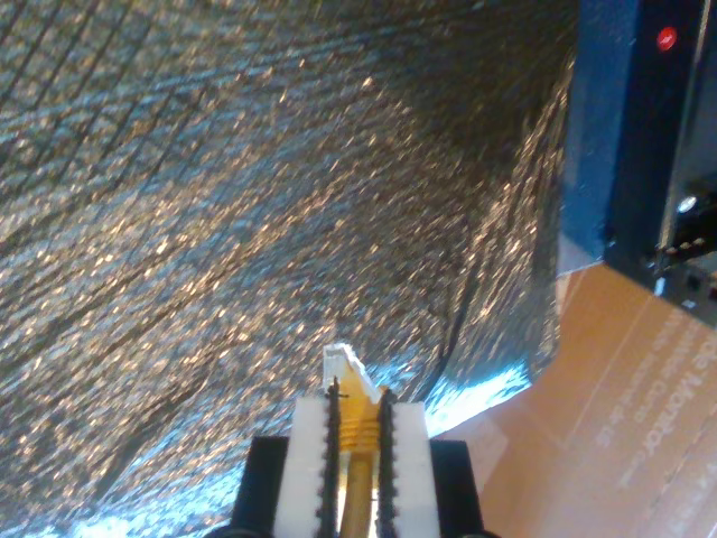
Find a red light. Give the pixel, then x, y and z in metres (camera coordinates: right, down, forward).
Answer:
(669, 38), at (0.161, -0.122, 0.367)

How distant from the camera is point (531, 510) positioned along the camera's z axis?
4.076 ft

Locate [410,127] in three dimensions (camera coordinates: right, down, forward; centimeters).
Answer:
(1.9, -6.0, 29.3)

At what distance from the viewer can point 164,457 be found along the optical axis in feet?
0.945

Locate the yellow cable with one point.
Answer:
(359, 436)

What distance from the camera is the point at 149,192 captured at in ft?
0.821

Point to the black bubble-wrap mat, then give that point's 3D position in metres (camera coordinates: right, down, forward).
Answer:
(224, 224), at (-0.056, -0.016, 0.268)

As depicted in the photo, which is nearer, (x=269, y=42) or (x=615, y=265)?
(x=269, y=42)

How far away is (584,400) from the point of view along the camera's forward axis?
117.6cm

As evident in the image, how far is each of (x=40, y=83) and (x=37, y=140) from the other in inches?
0.74

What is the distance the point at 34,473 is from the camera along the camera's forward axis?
0.265 metres

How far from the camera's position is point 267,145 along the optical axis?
266 millimetres

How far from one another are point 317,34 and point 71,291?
5.18 inches

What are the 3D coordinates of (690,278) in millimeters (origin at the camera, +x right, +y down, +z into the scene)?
(186, 7, 395)

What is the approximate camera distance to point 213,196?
0.262 m

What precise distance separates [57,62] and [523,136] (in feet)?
0.657

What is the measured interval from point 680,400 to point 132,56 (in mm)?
1025

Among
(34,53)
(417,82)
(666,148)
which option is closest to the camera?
(34,53)

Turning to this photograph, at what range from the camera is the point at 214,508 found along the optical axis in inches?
12.33

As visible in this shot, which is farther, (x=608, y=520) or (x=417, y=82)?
(x=608, y=520)
